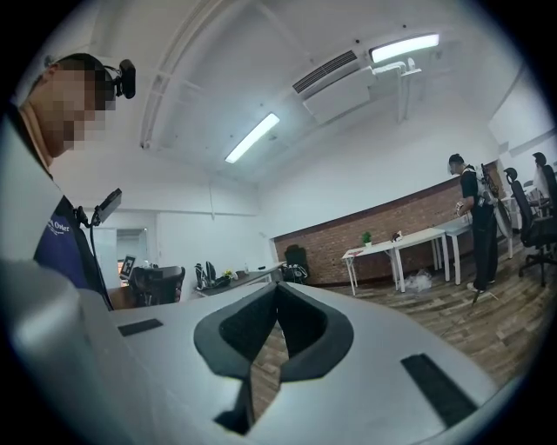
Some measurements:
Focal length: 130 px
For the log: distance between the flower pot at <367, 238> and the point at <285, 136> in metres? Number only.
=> 2.58
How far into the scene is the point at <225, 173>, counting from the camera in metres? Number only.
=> 3.17
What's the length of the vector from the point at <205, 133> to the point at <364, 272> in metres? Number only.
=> 4.13
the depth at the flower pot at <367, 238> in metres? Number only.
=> 2.04
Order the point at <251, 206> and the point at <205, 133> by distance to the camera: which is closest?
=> point at <205, 133>
